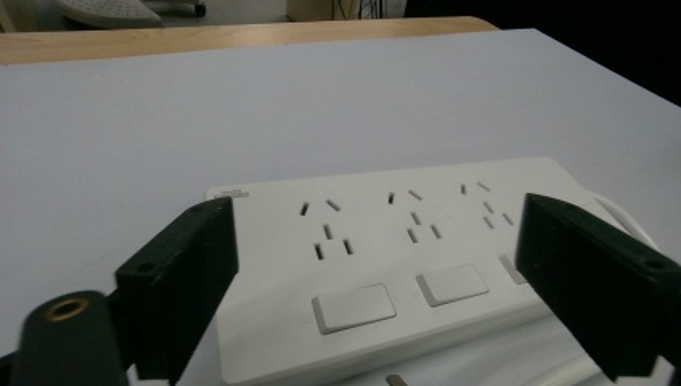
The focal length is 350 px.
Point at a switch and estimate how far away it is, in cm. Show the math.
Location: (349, 309)
Edges: (315, 316), (390, 297)
Apparent size = √((390 - 315)² + (316 - 297)²) = 77 px
True size ≈ 3.0 cm
Depth = focal length · true size / apparent size = 350 · 3.0 / 77 = 13.6 cm
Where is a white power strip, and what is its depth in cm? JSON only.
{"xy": [379, 279], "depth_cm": 13.9}
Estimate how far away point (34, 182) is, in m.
0.17
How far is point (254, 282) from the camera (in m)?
0.13
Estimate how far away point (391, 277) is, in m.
0.14
